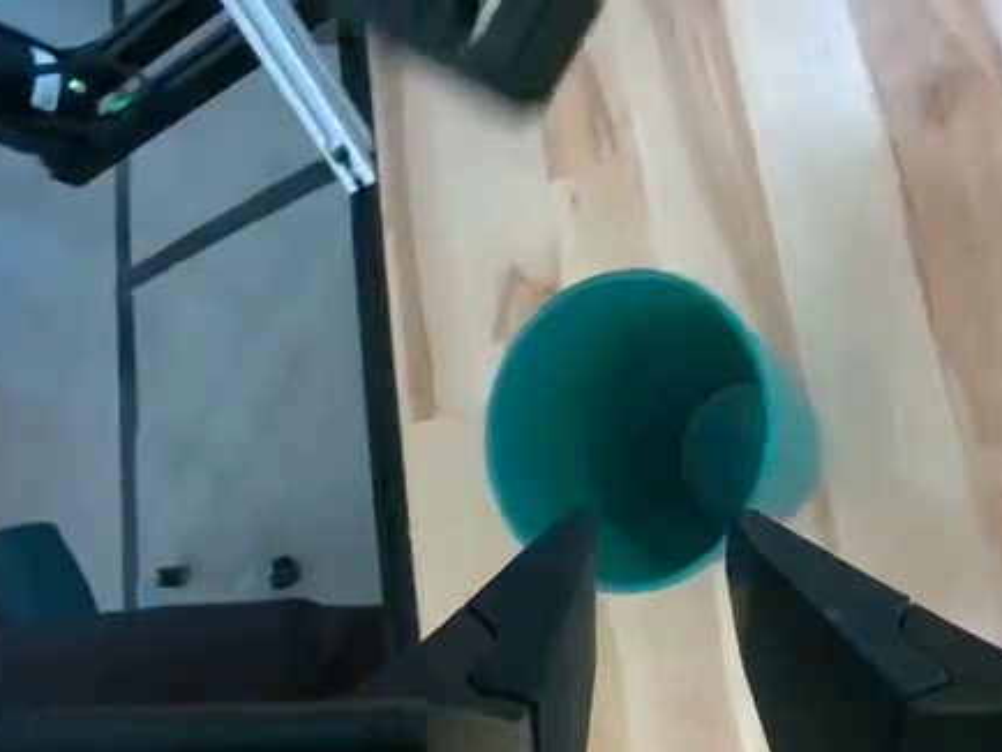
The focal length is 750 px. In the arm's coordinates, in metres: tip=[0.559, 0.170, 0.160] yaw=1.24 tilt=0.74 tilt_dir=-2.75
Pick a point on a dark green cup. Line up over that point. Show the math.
Dark green cup: at (647, 439)
Going straight down, the gripper lands at: (892, 543)
Offset right in the picture ≈ -0.073 m
Offset up in the picture ≈ 0.036 m
Picture right, in the arm's axes = (cos(yaw), sin(yaw)) = (cos(1.24), sin(1.24)) = (0.325, 0.946)
Picture up, in the arm's axes = (-sin(yaw), cos(yaw)) = (-0.946, 0.325)
Move = offset right × picture right + offset up × picture up = -0.073 × (0.325, 0.946) + 0.036 × (-0.946, 0.325) = (-0.058, -0.057) m
Goal = tip + move = (0.559, 0.170) + (-0.058, -0.057) = (0.501, 0.113) m
Length of the move = √((-0.058)² + (-0.057)²) = 0.081 m
Lined up before the move (within 0.02 m)? 0.081 ≥ 0.02, so no
